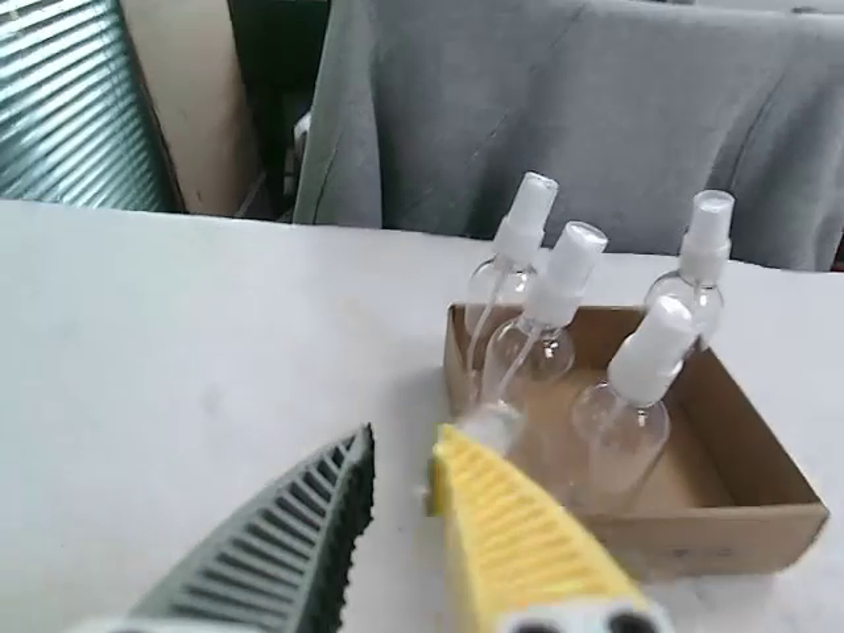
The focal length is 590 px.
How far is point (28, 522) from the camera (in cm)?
27.7
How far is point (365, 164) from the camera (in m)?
0.549
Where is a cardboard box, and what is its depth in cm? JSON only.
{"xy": [725, 474], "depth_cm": 32.8}
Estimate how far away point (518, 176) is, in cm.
52.8
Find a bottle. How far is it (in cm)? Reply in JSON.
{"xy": [499, 280], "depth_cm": 30.8}
